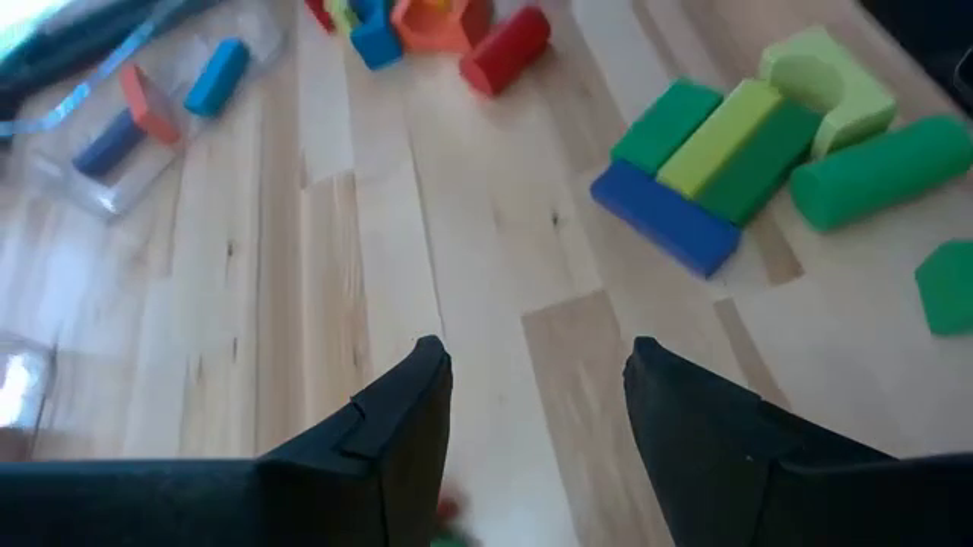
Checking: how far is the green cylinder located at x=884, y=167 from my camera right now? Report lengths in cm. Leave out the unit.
20.8

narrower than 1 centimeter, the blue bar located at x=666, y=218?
Nope

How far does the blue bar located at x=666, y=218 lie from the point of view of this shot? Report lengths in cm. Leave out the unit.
24.1

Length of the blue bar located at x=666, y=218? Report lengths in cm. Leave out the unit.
7.7

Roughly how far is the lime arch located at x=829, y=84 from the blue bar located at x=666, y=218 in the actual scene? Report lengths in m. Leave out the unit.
0.101

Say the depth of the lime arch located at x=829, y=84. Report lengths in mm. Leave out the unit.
235

